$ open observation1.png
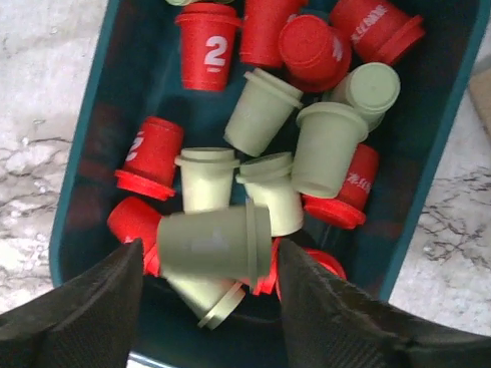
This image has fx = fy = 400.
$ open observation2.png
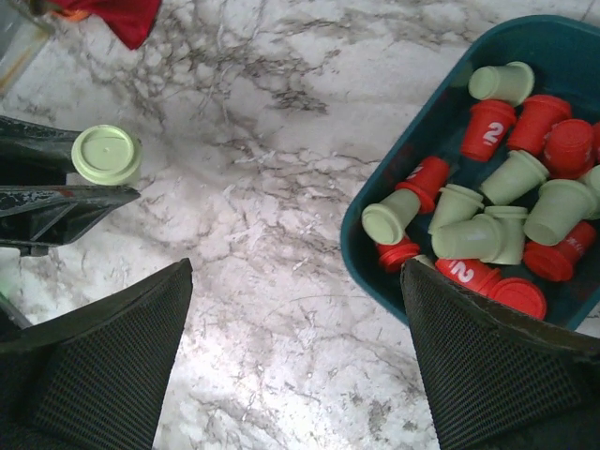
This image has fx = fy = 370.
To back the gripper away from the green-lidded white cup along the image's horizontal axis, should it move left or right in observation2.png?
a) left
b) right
b
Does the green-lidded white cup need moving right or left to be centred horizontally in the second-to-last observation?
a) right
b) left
b
